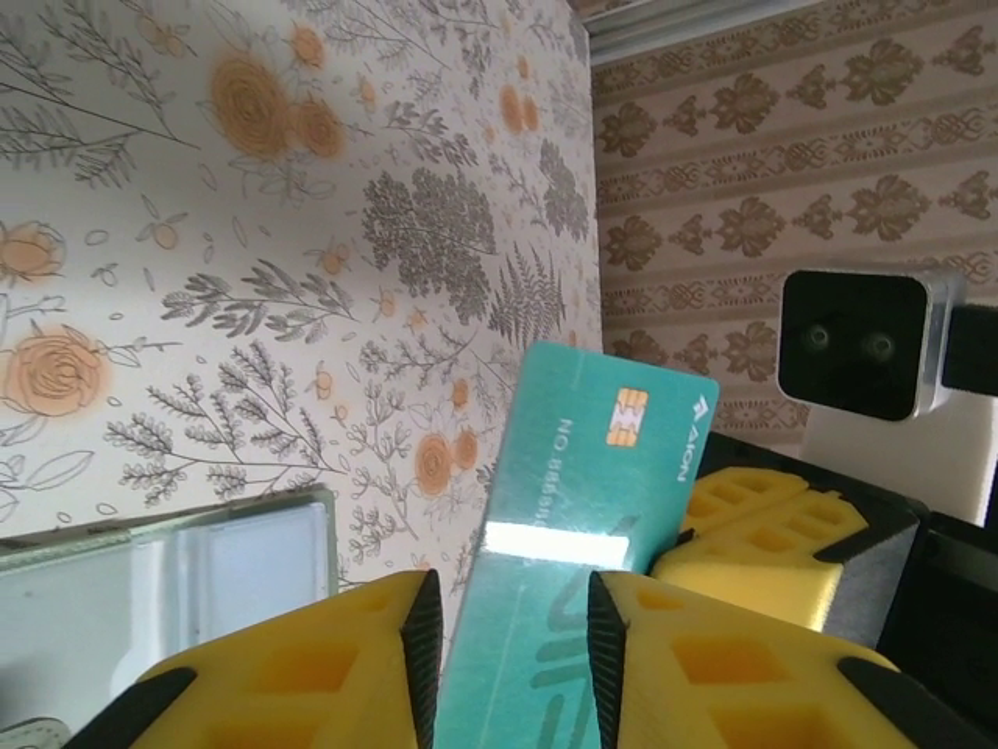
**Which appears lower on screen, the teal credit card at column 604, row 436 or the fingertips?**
the fingertips

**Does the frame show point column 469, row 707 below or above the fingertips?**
below

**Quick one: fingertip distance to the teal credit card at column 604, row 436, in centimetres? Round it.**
3 cm

